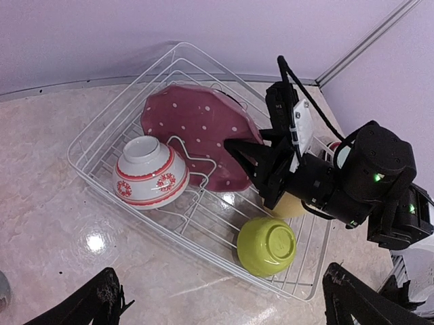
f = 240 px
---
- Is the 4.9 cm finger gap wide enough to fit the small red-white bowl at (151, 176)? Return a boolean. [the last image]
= False
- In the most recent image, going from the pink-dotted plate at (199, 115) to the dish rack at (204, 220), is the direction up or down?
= down
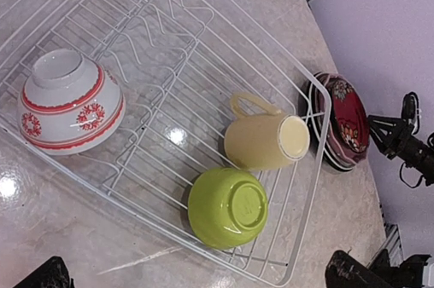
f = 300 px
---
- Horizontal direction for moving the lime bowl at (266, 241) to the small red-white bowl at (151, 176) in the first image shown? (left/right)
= left
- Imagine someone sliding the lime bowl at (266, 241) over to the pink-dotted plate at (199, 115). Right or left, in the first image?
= left
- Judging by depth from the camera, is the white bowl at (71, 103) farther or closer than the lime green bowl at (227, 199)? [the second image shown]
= closer
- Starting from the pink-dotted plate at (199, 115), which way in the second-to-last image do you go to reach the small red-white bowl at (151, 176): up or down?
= down
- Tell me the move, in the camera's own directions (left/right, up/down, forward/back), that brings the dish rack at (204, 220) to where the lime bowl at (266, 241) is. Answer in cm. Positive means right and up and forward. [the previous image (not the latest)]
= 10.0, -2.5, -4.9
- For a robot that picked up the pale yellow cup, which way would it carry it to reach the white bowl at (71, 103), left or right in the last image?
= left
